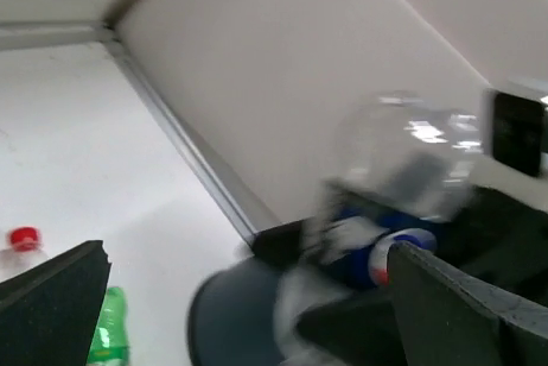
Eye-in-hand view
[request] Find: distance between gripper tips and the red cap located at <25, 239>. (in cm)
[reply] Around 43.3 cm.
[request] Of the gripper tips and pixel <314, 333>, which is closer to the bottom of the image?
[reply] Pixel <314, 333>.
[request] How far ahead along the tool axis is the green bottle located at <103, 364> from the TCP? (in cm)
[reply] Around 8.7 cm.
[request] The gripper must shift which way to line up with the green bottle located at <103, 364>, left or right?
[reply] Left.
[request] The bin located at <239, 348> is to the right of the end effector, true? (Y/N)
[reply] N.
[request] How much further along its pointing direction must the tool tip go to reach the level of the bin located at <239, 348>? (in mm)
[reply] Around 131 mm.
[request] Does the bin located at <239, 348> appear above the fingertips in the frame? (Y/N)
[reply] N.
